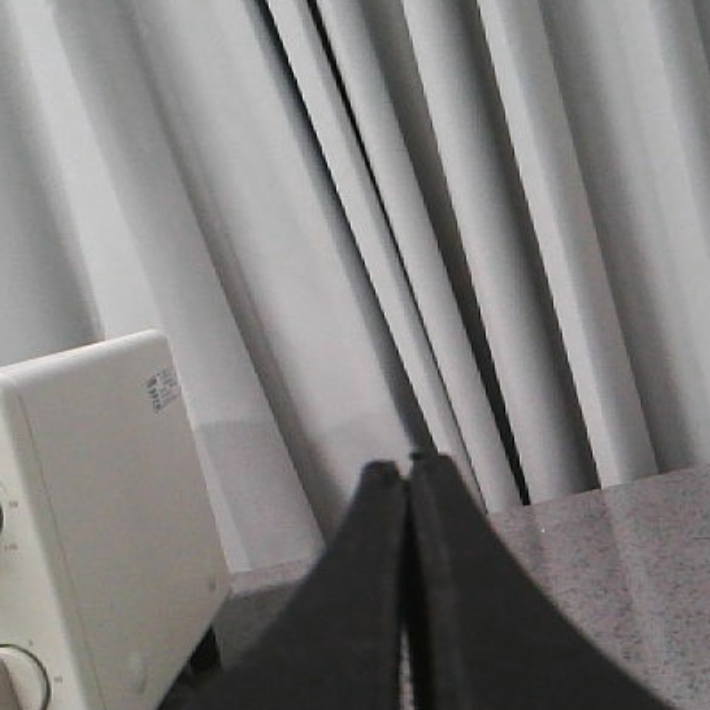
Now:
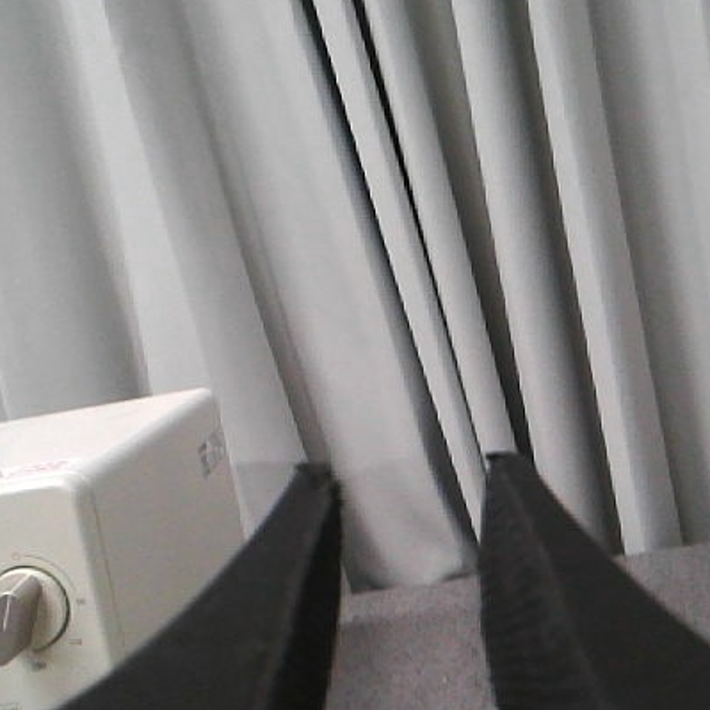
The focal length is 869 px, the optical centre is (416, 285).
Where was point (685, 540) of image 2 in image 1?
[661, 469]
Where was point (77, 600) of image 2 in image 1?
[9, 503]
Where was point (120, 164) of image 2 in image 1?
[65, 131]
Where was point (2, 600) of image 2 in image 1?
out of view
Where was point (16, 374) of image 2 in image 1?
out of view
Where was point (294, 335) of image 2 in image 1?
[254, 297]
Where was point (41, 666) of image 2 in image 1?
out of view
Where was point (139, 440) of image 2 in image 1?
[77, 359]
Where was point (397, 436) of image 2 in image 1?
[364, 390]
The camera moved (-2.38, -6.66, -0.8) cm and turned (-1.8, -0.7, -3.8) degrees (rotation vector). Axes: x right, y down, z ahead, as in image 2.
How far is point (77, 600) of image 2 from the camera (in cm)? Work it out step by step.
Match in image 1: (9, 503)
Lens distortion: small
Corrected for the turn = (9, 503) rotated by (1.8, 0.7, 3.8) degrees = (12, 446)
Parallax in y = 446 − 600 = -154 px
Pixels from centre = 446 − 285 = 161 px
Depth = (focal length × move down − pixels from centre × move ahead) / parallax = (869 × (-6.66) − 161 × (-0.8)) / (-154) = (-5787.54 − (-128.8)) / (-154) = -5658.74 / (-154) = 36.7 cm
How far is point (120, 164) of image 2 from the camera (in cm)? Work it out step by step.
Match in image 1: (65, 131)
Lens distortion: small
Corrected for the turn = (65, 131) rotated by (1.8, 0.7, 3.8) degrees = (87, 81)
Parallax in y = 81 − 164 = -83 px
Pixels from centre = 81 − 285 = -204 px
Depth = (focal length × move down − pixels from centre × move ahead) / parallax = (869 × (-6.66) − (-204) × (-0.8)) / (-83) = (-5787.54 − 163.2) / (-83) = -5950.74 / (-83) = 71.7 cm
